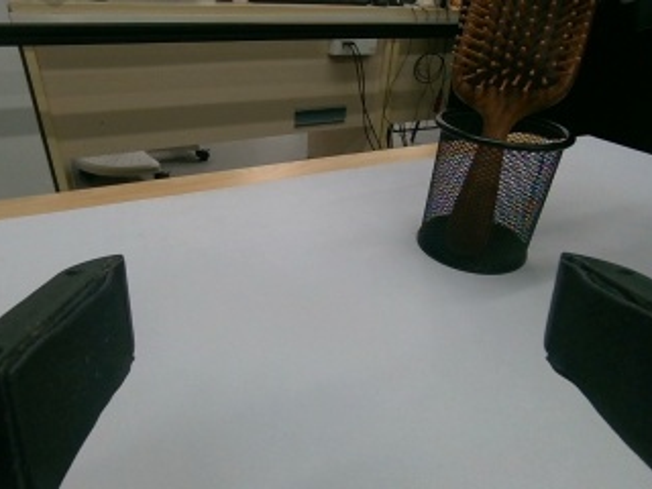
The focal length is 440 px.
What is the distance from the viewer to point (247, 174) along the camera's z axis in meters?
0.524

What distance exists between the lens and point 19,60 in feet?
3.516

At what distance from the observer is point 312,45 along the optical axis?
4.856 ft

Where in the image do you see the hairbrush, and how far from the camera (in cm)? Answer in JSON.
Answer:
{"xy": [514, 62], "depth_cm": 31.2}

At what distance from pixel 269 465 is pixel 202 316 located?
0.106m

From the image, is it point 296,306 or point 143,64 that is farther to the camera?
point 143,64

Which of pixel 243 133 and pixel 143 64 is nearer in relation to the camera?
pixel 143 64

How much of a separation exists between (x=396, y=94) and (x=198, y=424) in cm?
168.9

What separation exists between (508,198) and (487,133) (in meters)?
0.063

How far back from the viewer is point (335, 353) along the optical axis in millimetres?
245

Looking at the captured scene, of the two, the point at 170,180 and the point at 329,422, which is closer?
the point at 329,422

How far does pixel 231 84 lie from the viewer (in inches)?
55.56

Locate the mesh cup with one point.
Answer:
(492, 192)

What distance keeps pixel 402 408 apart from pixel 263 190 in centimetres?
26.9

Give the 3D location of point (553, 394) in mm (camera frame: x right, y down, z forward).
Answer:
(114, 76, 233)

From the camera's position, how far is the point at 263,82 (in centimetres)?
146.3

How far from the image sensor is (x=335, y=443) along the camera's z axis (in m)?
0.196

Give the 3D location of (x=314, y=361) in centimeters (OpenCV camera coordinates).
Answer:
(-0.7, 6.3, 23.8)

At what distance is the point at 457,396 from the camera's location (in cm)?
22.6
